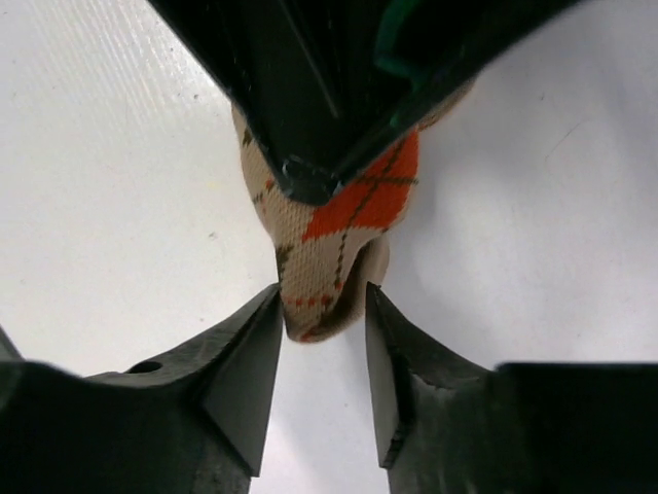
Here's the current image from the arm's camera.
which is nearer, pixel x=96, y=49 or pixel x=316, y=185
pixel x=316, y=185
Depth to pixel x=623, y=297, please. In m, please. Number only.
0.17
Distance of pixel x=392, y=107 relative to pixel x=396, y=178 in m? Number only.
0.06
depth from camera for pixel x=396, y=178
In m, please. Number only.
0.13
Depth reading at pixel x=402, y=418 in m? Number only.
0.06
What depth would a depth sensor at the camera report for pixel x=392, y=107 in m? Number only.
0.07
